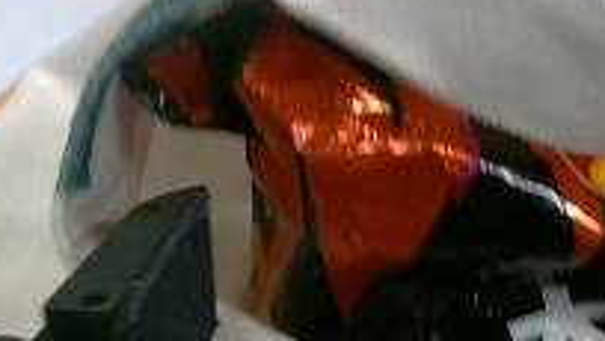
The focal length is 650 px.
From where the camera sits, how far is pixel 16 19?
0.309m

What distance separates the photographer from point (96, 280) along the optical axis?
7.6 centimetres

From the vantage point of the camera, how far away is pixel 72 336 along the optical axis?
7.1 cm

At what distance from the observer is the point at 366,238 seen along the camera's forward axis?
0.114 meters

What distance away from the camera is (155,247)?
3.31 inches
